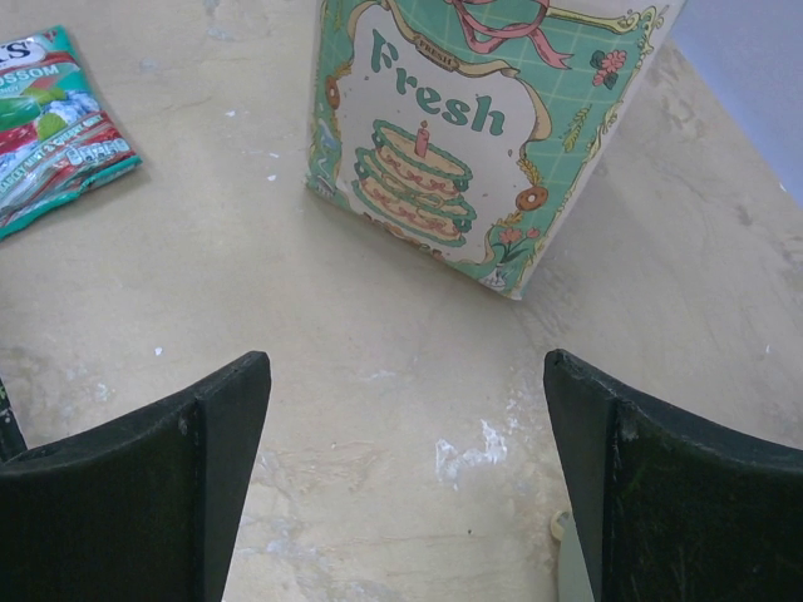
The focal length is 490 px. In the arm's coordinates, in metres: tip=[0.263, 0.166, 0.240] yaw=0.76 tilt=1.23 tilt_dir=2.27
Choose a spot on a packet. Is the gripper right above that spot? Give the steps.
Packet: at (63, 147)
Where the gripper would land: (357, 428)
Gap right in the image ≈ -0.225 m
Gap up in the image ≈ 0.196 m
Image right, in the arm's axes = (cos(yaw), sin(yaw)) = (cos(0.76), sin(0.76)) = (0.725, 0.689)
Image up, in the arm's axes = (-sin(yaw), cos(yaw)) = (-0.689, 0.725)
Move = gap right × image right + gap up × image up = -0.225 × (0.725, 0.689) + 0.196 × (-0.689, 0.725) = (-0.298, -0.013) m
New position = tip + move = (0.263, 0.166) + (-0.298, -0.013) = (-0.035, 0.153) m
Length of the move = √((-0.298)² + (-0.013)²) = 0.298 m
Lined up (within 0.02 m)? 0.298 ≥ 0.02, so no
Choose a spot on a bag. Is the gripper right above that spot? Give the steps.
Bag: at (467, 113)
Where the gripper would land: (357, 428)
Gap right in the image ≈ 0.041 m
Gap up in the image ≈ 0.143 m
Image right, in the arm's axes = (cos(yaw), sin(yaw)) = (cos(0.76), sin(0.76)) = (0.725, 0.689)
Image up, in the arm's axes = (-sin(yaw), cos(yaw)) = (-0.689, 0.725)
Move = gap right × image right + gap up × image up = 0.041 × (0.725, 0.689) + 0.143 × (-0.689, 0.725) = (-0.069, 0.132) m
New position = tip + move = (0.263, 0.166) + (-0.069, 0.132) = (0.194, 0.298) m
Length of the move = √((-0.069)² + 0.132²) = 0.149 m
Lined up (within 0.02 m)? 0.149 ≥ 0.02, so no
